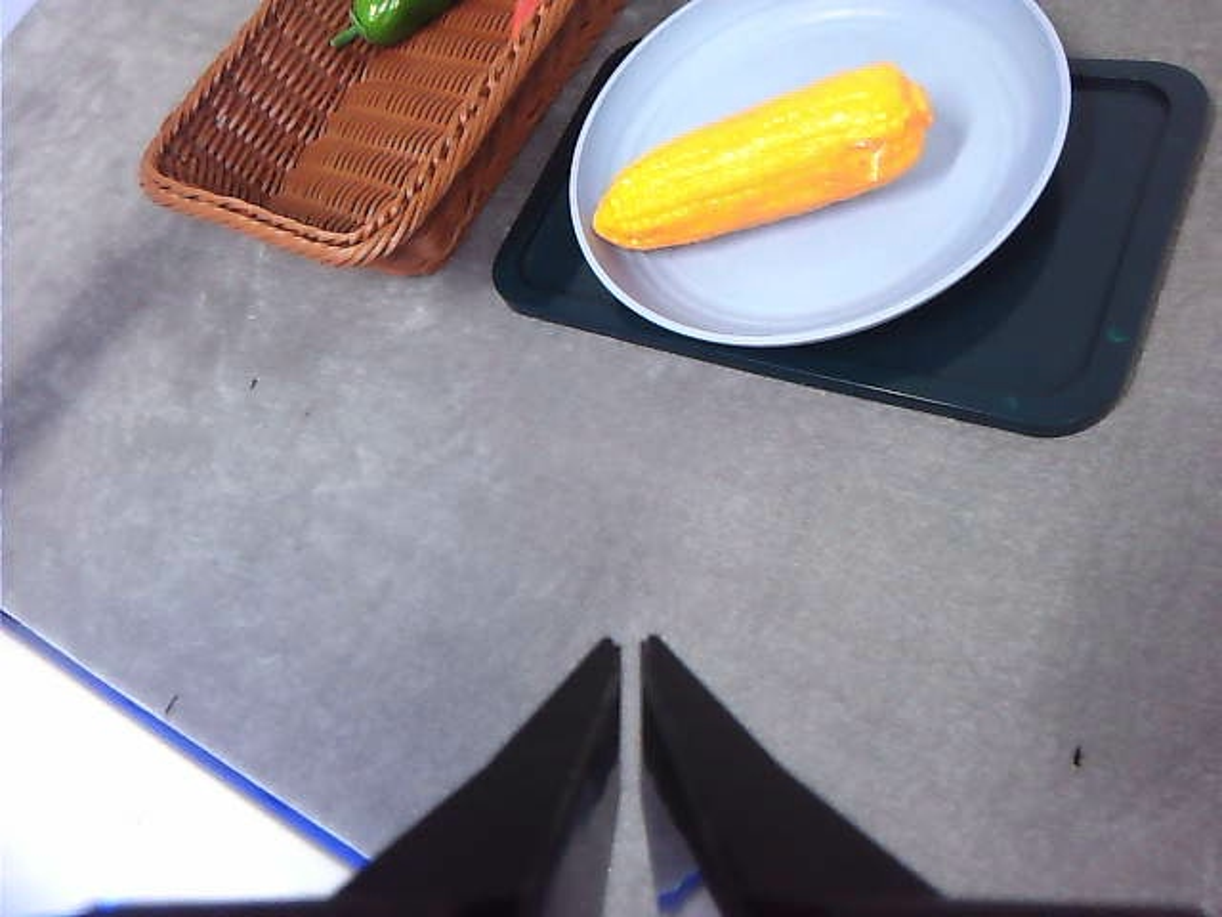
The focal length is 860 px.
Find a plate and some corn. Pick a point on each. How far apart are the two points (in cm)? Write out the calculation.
Plate: pixel (833, 272), depth ≈ 34.1 cm
Corn: pixel (812, 148), depth ≈ 31.9 cm
Offset in the image plane ≈ 4.3 cm
Depth offset = 34.1 - 31.9 = 2.2 cm
Distance = √(offset in the image plane² + depth offset²) = √(4.3² + 2.2²) = 4.8 cm
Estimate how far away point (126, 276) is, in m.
0.529
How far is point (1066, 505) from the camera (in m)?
0.282
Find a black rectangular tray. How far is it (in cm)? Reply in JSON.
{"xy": [1028, 348], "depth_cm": 30.5}
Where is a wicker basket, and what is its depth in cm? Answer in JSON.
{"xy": [358, 153], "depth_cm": 49.6}
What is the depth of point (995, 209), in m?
0.318
